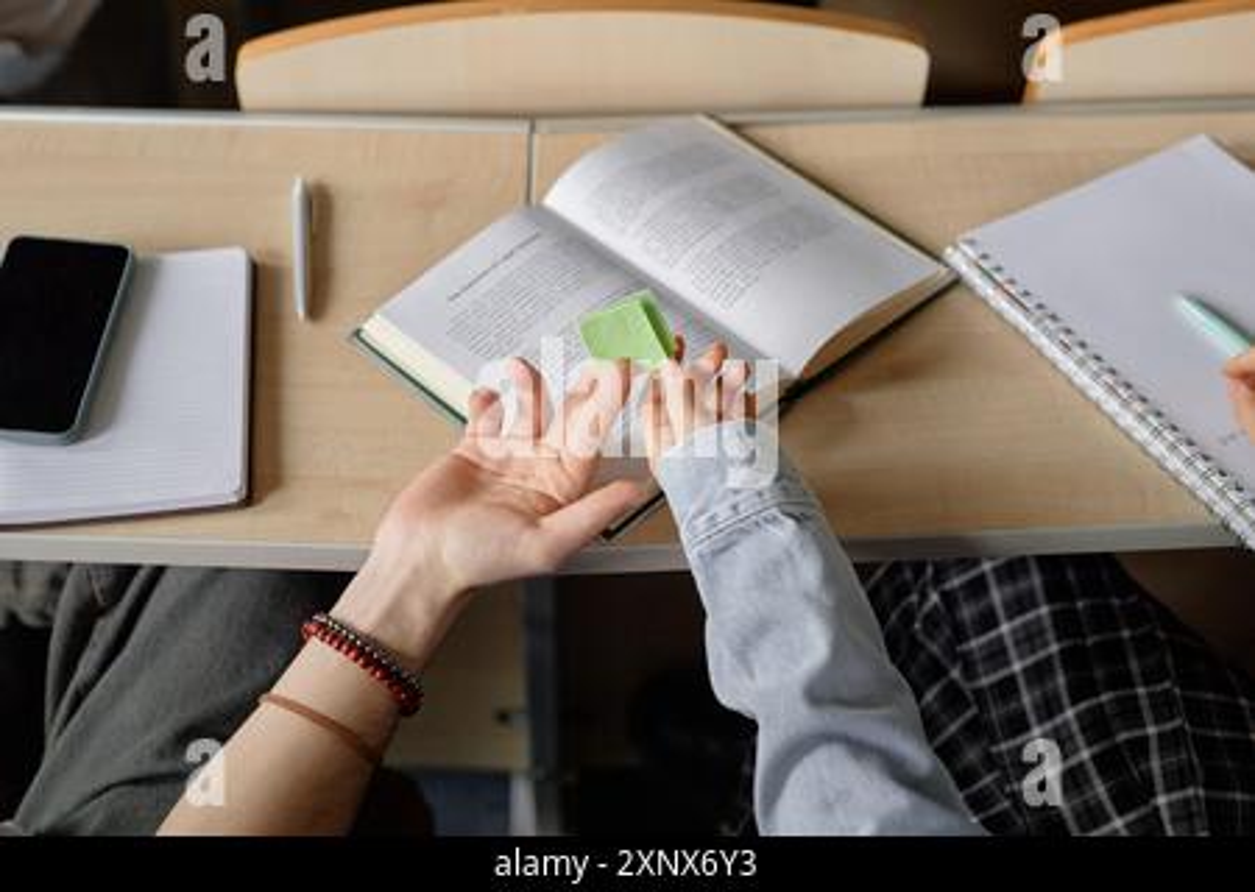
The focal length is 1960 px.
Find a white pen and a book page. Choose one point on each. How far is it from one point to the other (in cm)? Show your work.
White pen: at (302, 246), depth ≈ 127.4 cm
Book page: at (737, 235), depth ≈ 126.7 cm
Difference in the image plane ≈ 28.3 cm
Depth difference = 127.4 - 126.7 = 0.7 cm
Straight-line distance = sqrt(difference in the image plane^2 + depth difference^2) = sqrt(28.3^2 + 0.7^2) = 28.3 cm
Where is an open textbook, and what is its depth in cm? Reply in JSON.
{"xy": [667, 246], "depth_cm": 126.4}
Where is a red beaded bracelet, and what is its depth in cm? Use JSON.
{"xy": [369, 659], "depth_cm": 115.0}
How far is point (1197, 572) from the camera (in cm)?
143.3
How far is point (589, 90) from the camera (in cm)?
142.1
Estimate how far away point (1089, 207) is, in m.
1.309
